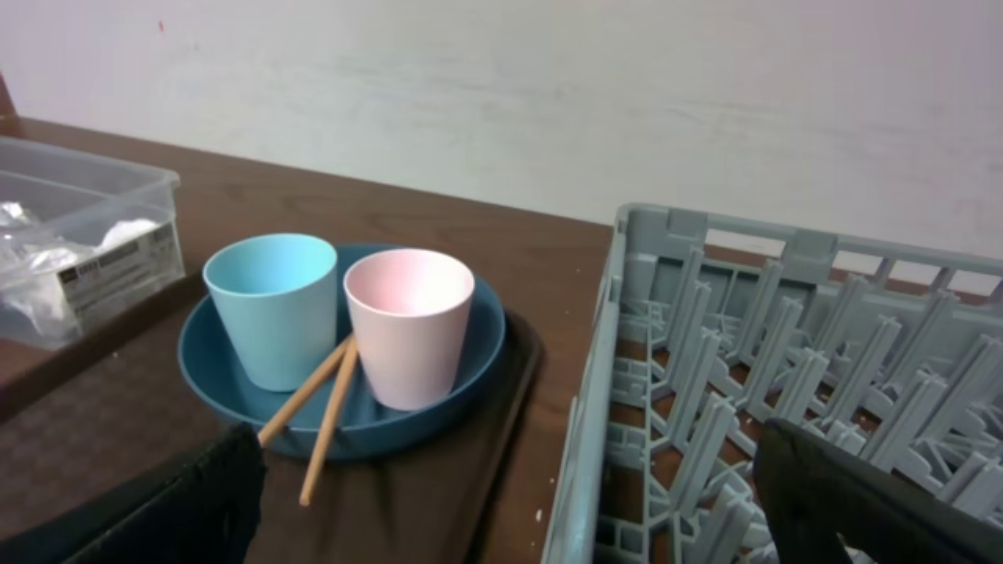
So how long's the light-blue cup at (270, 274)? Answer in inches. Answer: Estimated 3.9in.
